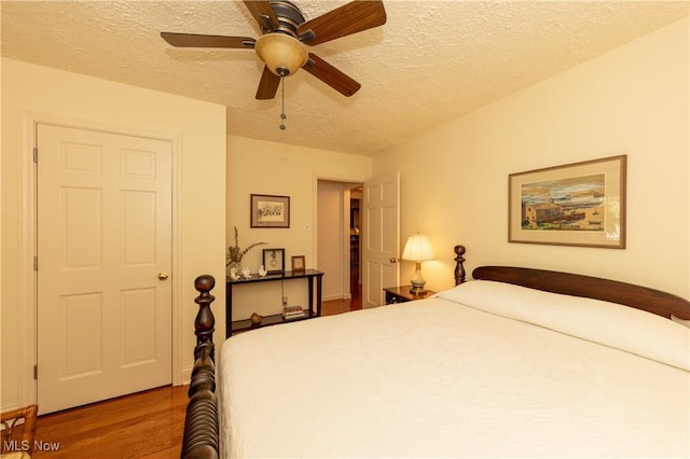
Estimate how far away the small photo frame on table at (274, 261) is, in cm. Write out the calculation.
Edges: (273, 248), (273, 274)
Actual size ≈ 32.7 cm
Size in pixels = 274 - 248 = 26 px
Focal length ≈ 280 px
Depth = focal length * actual size / size in pixels = 280 * 32.7 / 26 = 352.2 cm
